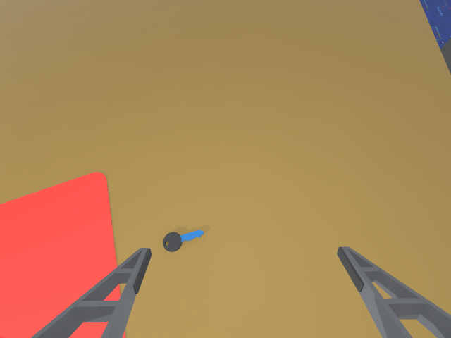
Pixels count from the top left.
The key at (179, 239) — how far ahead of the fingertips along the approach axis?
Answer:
8 cm
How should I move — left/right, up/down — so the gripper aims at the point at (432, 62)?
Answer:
26 cm to the right / 8 cm up
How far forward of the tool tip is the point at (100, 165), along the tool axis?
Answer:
16 cm
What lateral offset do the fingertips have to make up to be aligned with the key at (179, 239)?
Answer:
5 cm to the left
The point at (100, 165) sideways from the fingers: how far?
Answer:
16 cm to the left
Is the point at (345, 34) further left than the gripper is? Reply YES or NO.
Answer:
NO
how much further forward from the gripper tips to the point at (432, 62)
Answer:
24 cm
